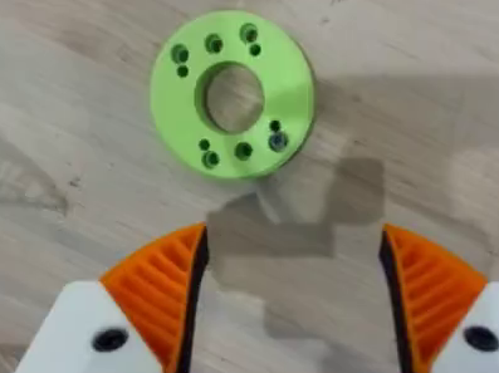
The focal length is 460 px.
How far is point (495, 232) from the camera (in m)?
0.269
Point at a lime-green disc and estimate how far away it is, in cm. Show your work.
Position in the image: (228, 39)
Opposite edges: (151, 94), (313, 94)
Size in the image = 313 - 151 = 162 px
Actual size ≈ 8.8 cm
Distance from the camera = focal length * actual size / size in the image = 460 * 8.8 / 162 = 25.0 cm
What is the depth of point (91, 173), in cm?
28.2
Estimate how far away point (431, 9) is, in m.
0.247
